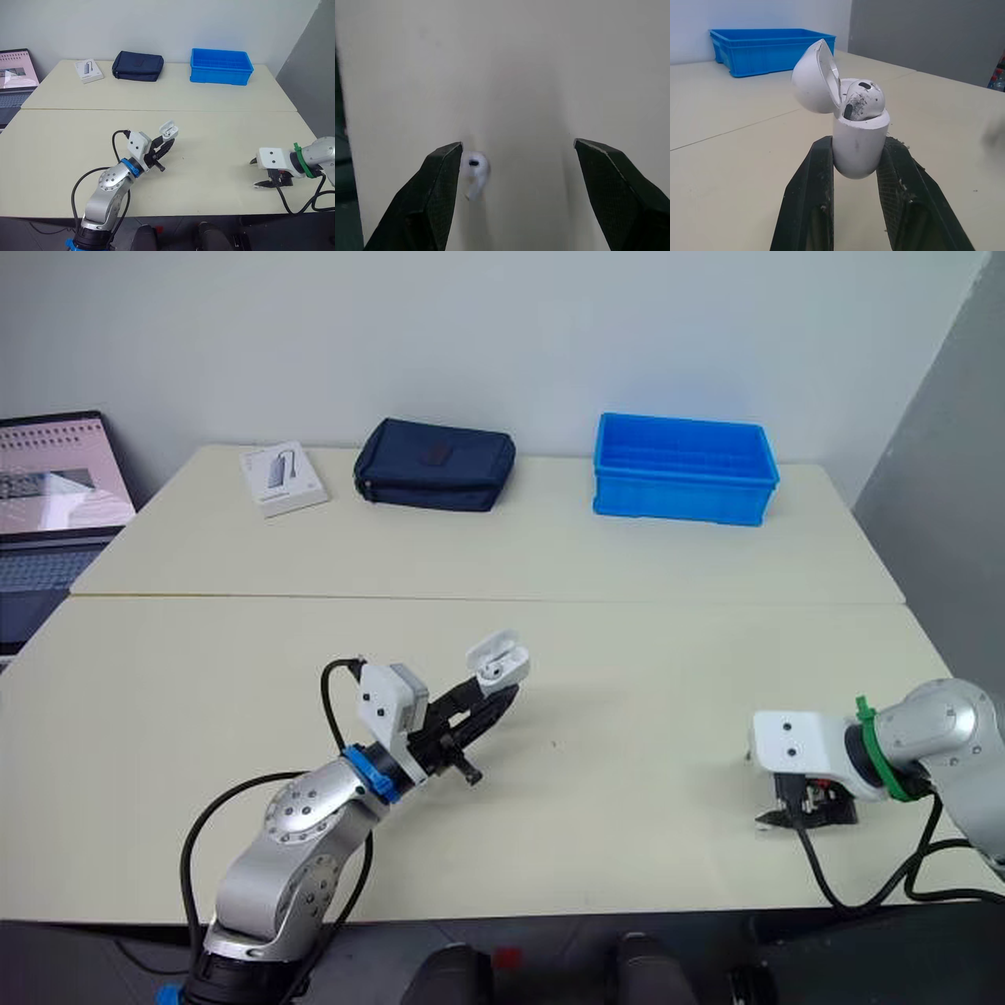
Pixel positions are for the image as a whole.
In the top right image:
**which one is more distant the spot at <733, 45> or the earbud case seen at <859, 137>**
the spot at <733, 45>

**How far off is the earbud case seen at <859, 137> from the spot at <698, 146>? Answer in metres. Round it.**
0.25 m

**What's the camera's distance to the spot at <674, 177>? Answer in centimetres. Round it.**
20 cm

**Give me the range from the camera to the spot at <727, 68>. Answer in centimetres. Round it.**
52 cm

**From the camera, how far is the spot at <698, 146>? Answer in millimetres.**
245 mm

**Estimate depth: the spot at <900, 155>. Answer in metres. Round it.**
0.07 m

